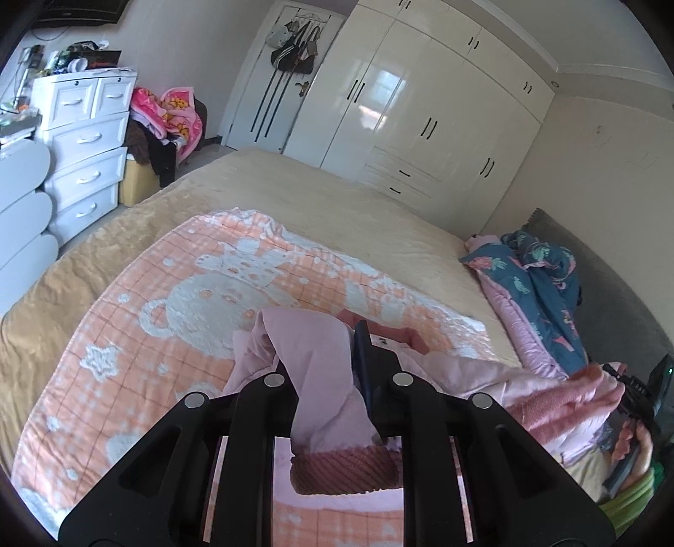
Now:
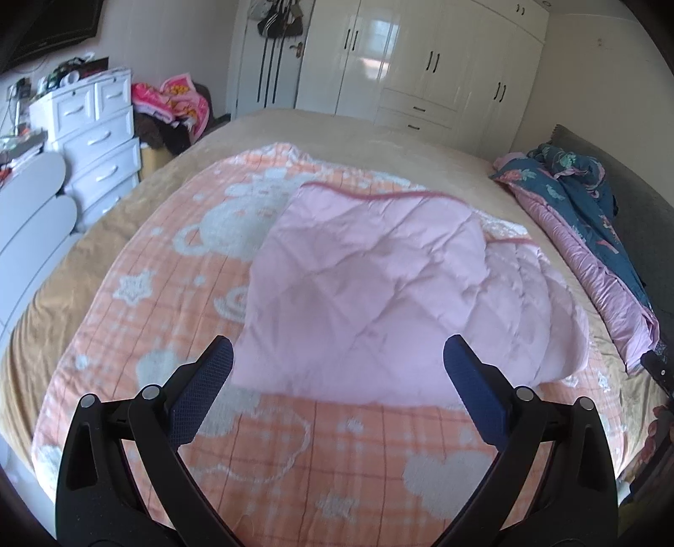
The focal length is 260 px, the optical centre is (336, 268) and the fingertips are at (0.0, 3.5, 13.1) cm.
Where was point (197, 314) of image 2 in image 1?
[160, 405]
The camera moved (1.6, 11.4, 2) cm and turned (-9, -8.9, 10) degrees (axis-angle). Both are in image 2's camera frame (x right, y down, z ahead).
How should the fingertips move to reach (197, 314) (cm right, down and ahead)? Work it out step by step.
Match in image 1: (160, 405)
Lens distortion: too large to triangulate
Estimated depth ≈ 28.6 cm
Right of the camera ≈ -17.3 cm
Down from the camera ≈ 5.7 cm
From the fingertips = (right, down, depth) - fingertips = (-17.3, 5.7, 28.6) - (0.0, 3.5, 13.1) = (-17.3, 2.2, 15.5) cm
Is that point where the fingertips would close? no
